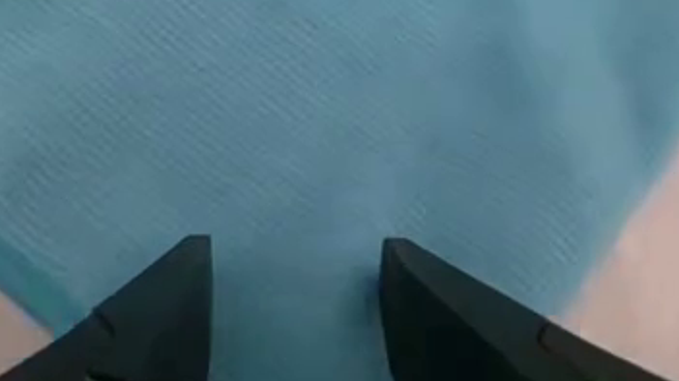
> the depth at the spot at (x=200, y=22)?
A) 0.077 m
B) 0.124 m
B
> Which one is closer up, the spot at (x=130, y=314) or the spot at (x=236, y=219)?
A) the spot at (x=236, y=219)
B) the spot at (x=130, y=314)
B
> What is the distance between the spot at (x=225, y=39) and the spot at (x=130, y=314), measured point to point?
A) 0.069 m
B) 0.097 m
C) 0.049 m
A
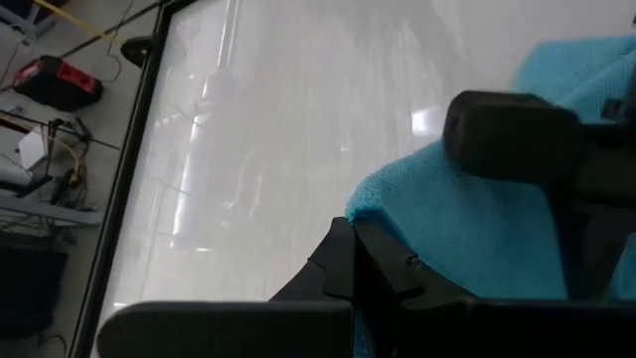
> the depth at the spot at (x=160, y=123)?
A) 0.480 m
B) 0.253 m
A
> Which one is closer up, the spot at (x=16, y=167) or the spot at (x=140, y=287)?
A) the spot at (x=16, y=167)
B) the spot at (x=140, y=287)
B
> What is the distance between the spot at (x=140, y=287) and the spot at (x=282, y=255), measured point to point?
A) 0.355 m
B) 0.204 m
B
